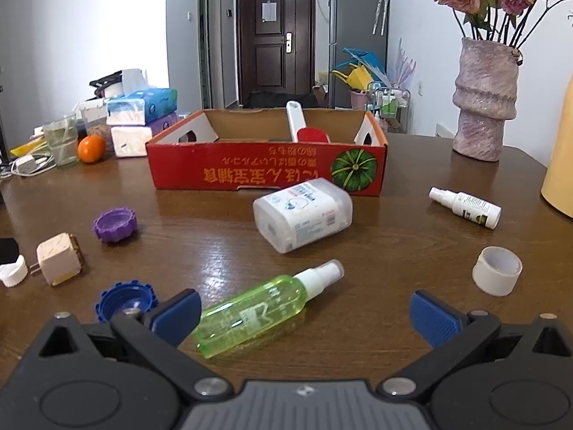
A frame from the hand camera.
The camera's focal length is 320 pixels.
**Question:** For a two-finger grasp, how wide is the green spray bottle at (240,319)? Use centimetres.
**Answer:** Approx. 3.0 centimetres.

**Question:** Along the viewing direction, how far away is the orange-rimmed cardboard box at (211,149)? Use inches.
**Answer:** Approx. 15.7 inches.

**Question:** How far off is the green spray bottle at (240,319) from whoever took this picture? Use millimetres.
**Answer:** Approx. 205 millimetres.

